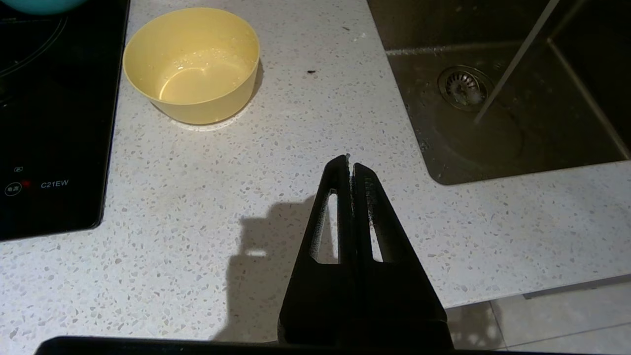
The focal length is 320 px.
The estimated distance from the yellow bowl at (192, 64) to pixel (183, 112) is 8.7cm.
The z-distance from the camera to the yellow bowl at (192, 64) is 34.8cm.
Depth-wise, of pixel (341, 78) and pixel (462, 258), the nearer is pixel (462, 258).
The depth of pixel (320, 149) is 31.3cm.
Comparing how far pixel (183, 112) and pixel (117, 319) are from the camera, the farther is pixel (183, 112).
